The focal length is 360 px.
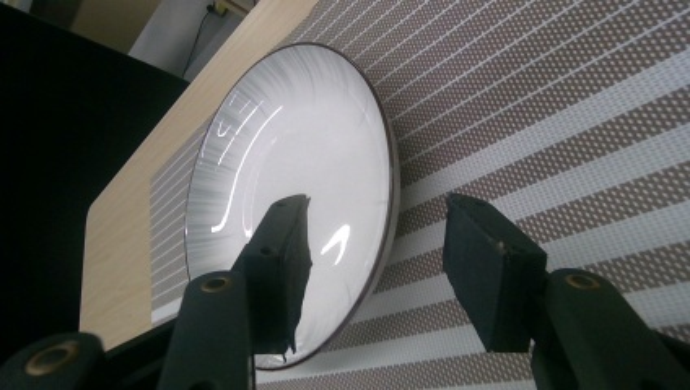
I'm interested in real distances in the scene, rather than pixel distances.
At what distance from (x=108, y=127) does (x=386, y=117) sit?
4.305 feet

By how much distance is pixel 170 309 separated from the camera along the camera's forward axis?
13.20 inches

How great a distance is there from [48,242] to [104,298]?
90.3 centimetres

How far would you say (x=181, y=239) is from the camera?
0.339 m

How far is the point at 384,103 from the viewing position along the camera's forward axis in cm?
19.9

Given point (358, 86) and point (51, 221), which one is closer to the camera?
point (358, 86)

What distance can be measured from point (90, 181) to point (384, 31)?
1.296m

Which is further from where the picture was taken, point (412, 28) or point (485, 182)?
point (412, 28)

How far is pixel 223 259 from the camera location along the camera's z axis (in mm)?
250

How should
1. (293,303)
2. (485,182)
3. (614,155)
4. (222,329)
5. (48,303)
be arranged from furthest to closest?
1. (48,303)
2. (485,182)
3. (614,155)
4. (293,303)
5. (222,329)

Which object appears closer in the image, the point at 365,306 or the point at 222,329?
the point at 222,329

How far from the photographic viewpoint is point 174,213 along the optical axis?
1.176ft

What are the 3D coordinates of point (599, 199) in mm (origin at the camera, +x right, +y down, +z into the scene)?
(92, 2, 127)

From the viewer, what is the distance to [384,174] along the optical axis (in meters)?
0.188

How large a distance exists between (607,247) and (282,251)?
117 mm

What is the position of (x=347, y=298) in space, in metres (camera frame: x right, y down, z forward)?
(0.002, 0.055, 0.188)

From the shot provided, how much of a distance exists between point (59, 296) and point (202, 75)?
1173mm

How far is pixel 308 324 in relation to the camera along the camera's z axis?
0.661 ft

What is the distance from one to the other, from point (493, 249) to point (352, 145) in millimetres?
144

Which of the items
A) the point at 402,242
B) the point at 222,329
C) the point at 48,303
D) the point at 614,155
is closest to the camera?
the point at 222,329

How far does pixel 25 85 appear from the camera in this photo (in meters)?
1.068

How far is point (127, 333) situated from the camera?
0.396 meters

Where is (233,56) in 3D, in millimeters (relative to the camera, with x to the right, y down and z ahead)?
(-101, -127, 322)
